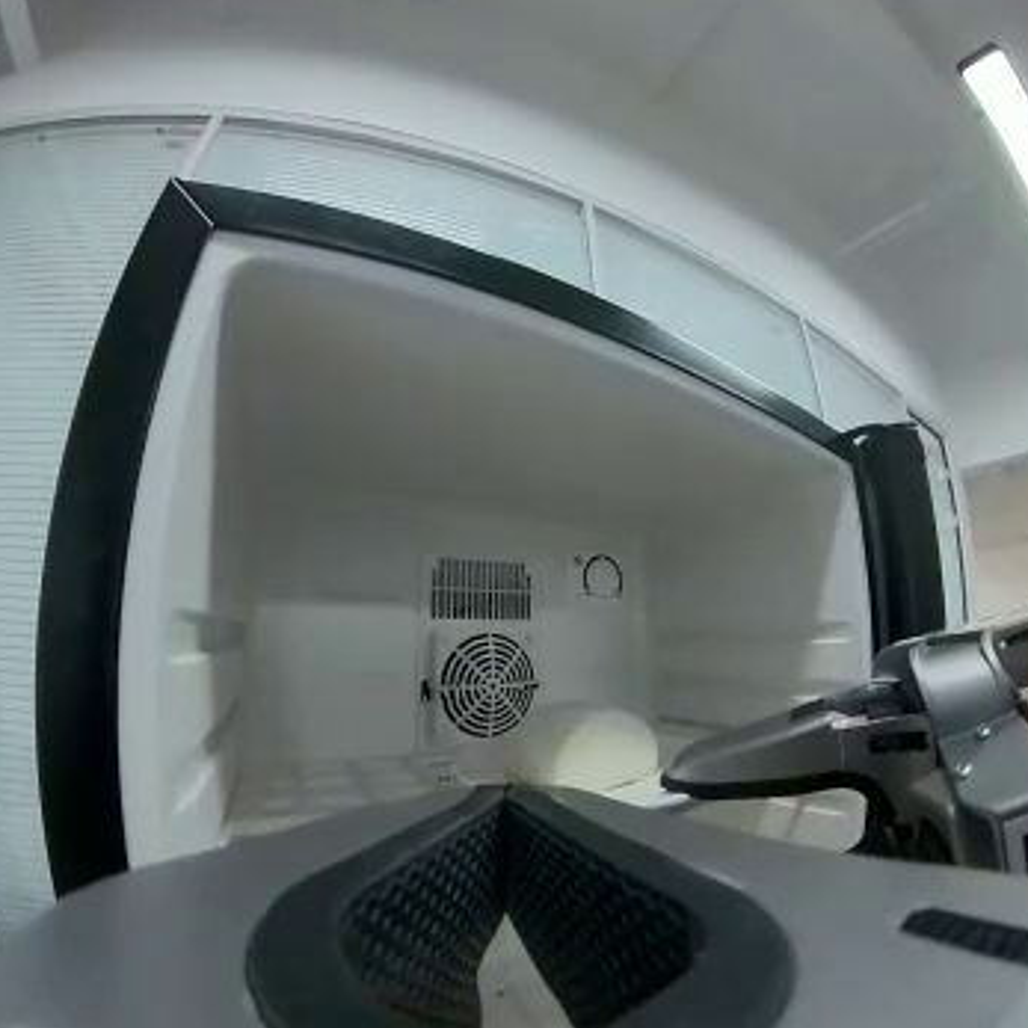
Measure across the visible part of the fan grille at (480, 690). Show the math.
Real span: about 7.9 cm
Edge pixels: (449, 722), (522, 648)
Span in pixels = sqrt((522 - 449)^2 + (722 - 648)^2) = 104 px
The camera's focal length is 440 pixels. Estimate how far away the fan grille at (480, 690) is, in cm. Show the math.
Depth = focal length * real span / span in pixels = 440 * 7.9 / 104 = 33.4 cm
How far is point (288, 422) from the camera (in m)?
0.179
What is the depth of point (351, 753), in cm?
28.3
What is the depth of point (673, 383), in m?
0.174
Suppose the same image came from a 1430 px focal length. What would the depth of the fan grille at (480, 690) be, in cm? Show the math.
Depth = focal length * real span / span in pixels = 1430 * 7.9 / 104 = 108.6 cm
